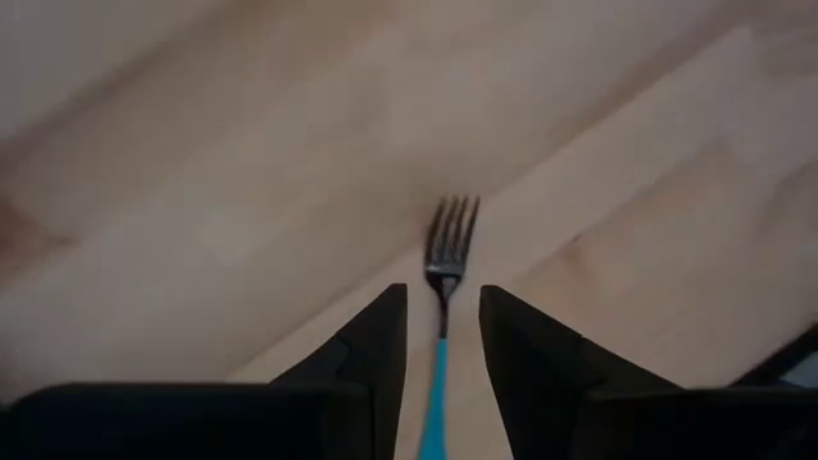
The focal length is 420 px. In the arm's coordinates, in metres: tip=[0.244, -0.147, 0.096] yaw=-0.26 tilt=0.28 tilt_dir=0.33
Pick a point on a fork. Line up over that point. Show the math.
Fork: at (447, 238)
Going straight down, the gripper lands at: (382, 231)
Offset right in the picture ≈ 0.035 m
Offset up in the picture ≈ -0.005 m
Picture right, in the arm's axes = (cos(yaw), sin(yaw)) = (cos(-0.26), sin(-0.26)) = (0.966, -0.257)
Picture up, in the arm's axes = (-sin(yaw), cos(yaw)) = (0.257, 0.966)
Move = offset right × picture right + offset up × picture up = 0.035 × (0.966, -0.257) + (-0.005) × (0.257, 0.966) = (0.033, -0.014) m
Target = tip + move = (0.244, -0.147) + (0.033, -0.014) = (0.277, -0.161) m
Distance to move = √(0.033² + (-0.014)²) = 0.036 m
Lined up before moving (within 0.02 m)? 0.036 ≥ 0.02, so no
